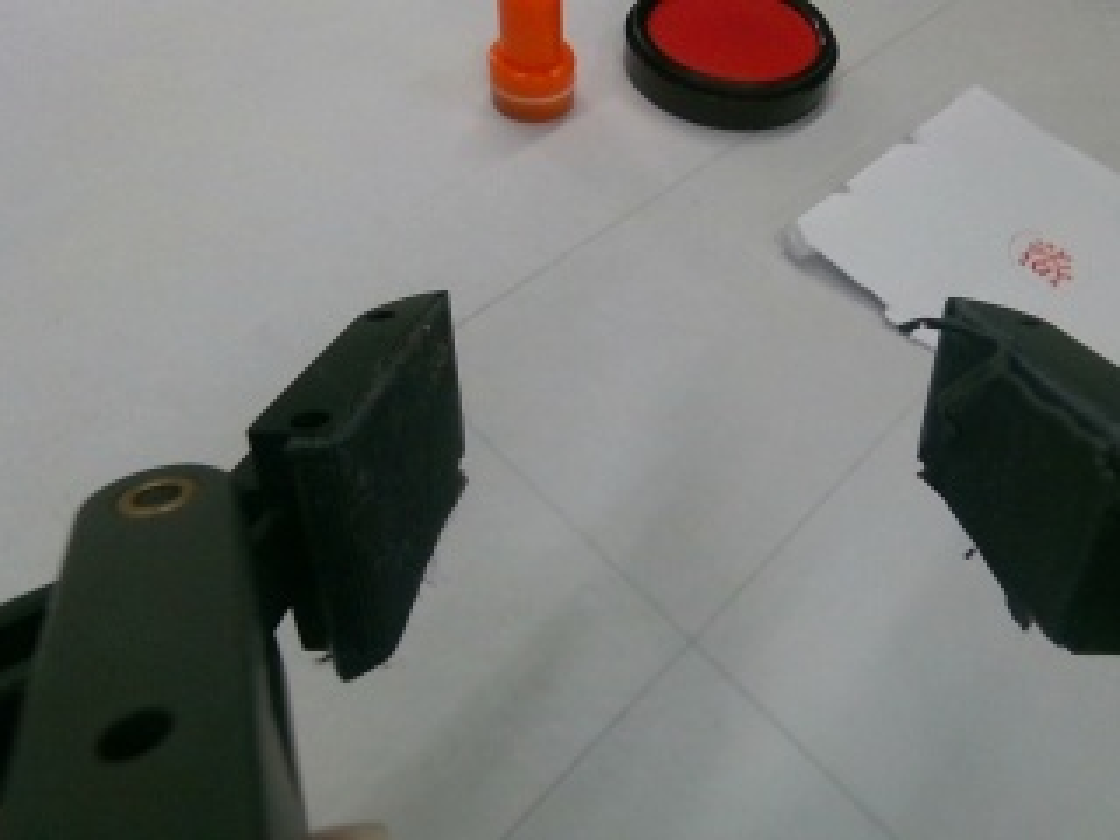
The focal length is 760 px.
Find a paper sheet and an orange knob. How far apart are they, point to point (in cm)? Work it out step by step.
Paper sheet: pixel (985, 218), depth ≈ 22.1 cm
Orange knob: pixel (533, 61), depth ≈ 21.9 cm
Difference in the image plane ≈ 13.9 cm
Depth difference = 22.1 - 21.9 = 0.2 cm
Distance = √(difference in the image plane² + depth difference²) = √(13.9² + 0.2²) = 13.9 cm
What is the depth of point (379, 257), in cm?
19.4
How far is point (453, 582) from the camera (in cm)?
15.0
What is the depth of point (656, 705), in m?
0.141
